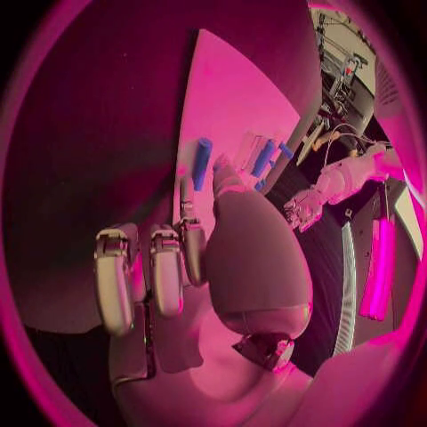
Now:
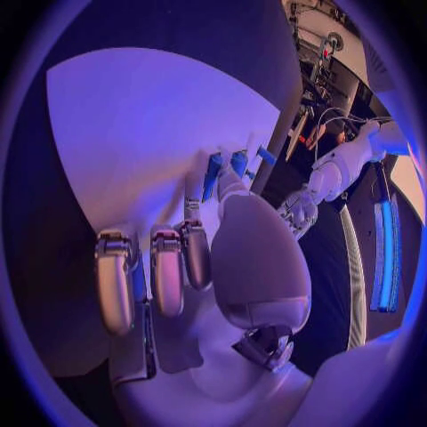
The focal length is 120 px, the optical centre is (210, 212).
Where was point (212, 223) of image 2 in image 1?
hidden
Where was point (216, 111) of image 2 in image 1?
[263, 105]
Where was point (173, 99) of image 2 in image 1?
[246, 88]
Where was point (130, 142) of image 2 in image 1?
[220, 104]
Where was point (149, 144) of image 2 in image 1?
[228, 111]
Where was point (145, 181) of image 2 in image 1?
[217, 135]
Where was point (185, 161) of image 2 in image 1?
[239, 132]
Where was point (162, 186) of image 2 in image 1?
[223, 144]
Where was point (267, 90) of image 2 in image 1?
[294, 97]
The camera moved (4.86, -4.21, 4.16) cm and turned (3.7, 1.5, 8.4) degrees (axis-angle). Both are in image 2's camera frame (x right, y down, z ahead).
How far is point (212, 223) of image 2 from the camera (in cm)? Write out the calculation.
Match in image 1: hidden, so can't triangulate
Estimated depth ≈ 26.3 cm
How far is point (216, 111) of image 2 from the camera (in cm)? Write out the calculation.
Match in image 1: (263, 105)
Lens distortion: too large to triangulate
Estimated depth ≈ 10.8 cm
